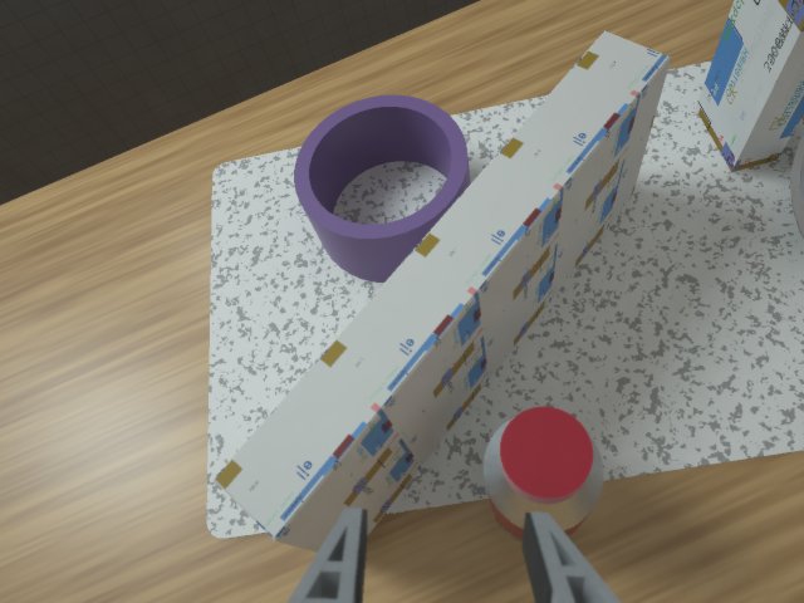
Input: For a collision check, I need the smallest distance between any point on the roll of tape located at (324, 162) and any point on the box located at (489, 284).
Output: 28 mm.
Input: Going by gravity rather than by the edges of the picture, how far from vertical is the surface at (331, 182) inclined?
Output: 0 degrees.
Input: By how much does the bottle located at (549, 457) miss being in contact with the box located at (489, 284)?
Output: 29 mm.
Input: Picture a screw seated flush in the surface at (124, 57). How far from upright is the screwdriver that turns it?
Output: 90 degrees.
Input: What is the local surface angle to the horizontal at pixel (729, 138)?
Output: 90 degrees.
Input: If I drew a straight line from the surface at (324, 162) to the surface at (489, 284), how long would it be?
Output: 160 mm.
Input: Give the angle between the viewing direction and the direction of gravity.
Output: 27 degrees.
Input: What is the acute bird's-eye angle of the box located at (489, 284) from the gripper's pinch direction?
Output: 51 degrees.
